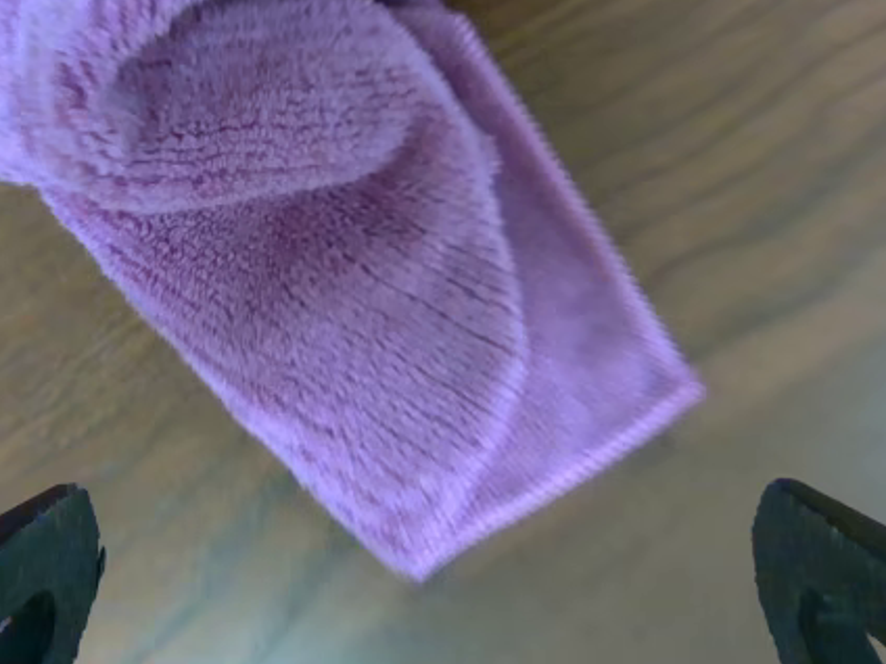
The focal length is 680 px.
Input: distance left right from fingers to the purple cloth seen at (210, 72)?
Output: The lateral move that lines the hand up with the purple cloth seen at (210, 72) is 4.5 cm left.
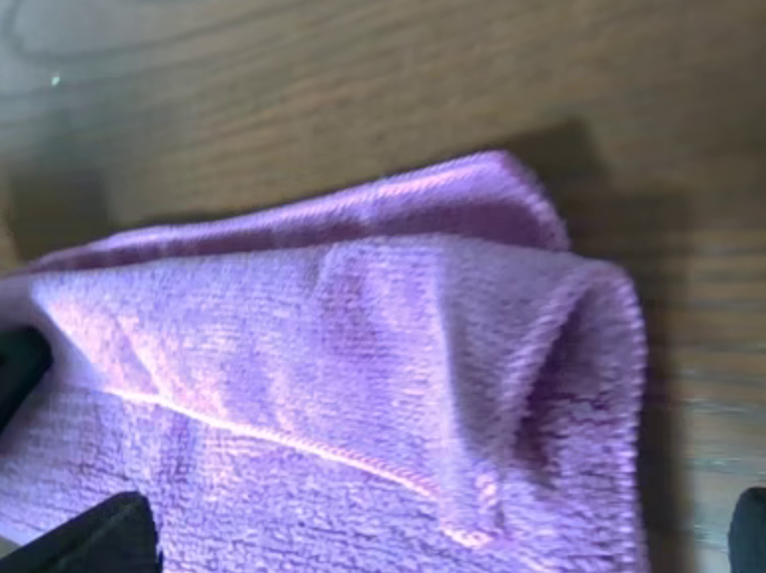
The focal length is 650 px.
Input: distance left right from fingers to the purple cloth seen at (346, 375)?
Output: The lateral move that lines the hand up with the purple cloth seen at (346, 375) is 2.2 cm left.
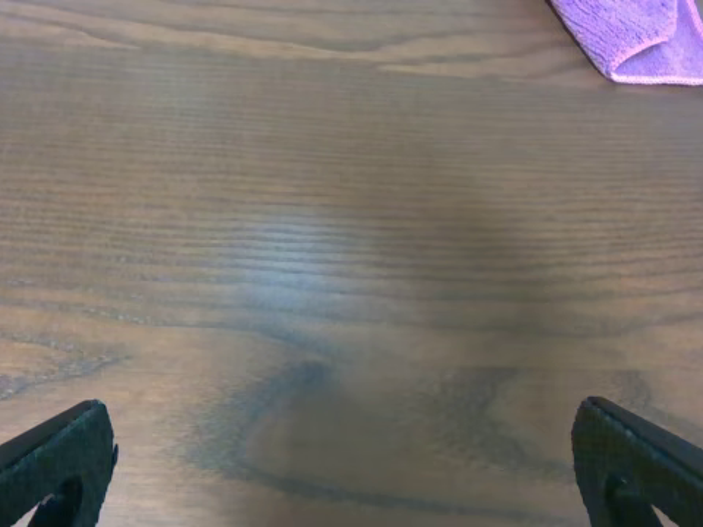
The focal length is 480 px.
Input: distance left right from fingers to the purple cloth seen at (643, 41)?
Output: The lateral move that lines the hand up with the purple cloth seen at (643, 41) is 19.3 cm right.
